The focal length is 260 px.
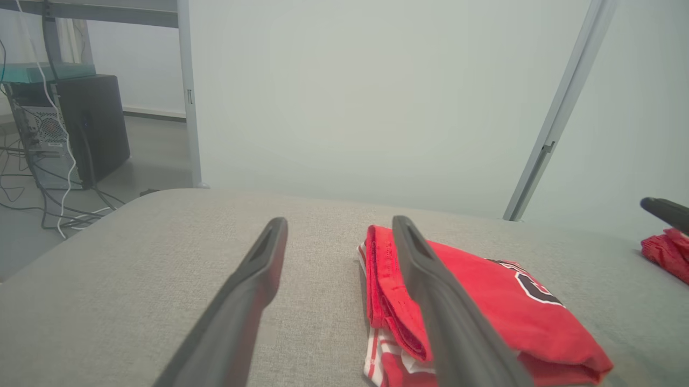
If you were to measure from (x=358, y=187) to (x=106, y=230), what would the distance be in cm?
59.0

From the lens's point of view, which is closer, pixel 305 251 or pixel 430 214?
pixel 305 251

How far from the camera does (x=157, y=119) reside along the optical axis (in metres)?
2.511

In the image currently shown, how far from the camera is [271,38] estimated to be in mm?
624

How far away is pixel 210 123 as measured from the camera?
70.9 centimetres

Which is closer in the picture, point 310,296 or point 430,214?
point 310,296

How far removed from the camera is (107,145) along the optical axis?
3.937 feet

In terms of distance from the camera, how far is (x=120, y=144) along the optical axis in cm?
129.5

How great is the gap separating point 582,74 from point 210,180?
3.543 feet

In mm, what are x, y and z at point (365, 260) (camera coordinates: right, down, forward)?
(23, 62, 292)

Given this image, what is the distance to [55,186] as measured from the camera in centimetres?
105.0

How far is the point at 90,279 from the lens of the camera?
0.255 metres

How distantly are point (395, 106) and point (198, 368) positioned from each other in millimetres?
734

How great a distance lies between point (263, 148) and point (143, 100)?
2.541 meters

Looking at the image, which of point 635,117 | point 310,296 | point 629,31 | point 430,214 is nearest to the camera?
point 310,296

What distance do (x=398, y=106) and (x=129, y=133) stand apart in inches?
93.32

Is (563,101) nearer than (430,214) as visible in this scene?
No

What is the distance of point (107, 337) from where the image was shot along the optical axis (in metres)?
0.205

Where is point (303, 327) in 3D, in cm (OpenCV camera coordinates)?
(-3.8, 11.0, 23.6)

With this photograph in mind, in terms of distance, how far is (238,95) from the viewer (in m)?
0.680

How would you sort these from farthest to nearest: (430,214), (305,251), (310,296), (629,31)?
(629,31), (430,214), (305,251), (310,296)

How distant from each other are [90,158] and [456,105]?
1464mm

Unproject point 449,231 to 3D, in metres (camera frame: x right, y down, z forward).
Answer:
(0.172, 0.043, 0.435)
